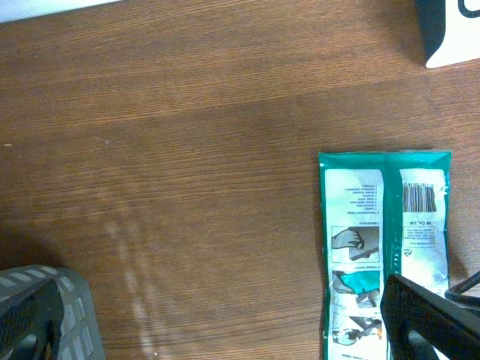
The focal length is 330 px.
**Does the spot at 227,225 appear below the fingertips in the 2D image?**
No.

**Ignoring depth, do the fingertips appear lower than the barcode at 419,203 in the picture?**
Yes.

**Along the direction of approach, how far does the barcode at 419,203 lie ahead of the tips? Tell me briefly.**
Around 22.9cm forward.

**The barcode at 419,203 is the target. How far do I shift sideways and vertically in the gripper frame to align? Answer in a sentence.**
It's 20.9cm right and 10.2cm down in the gripper's frame.

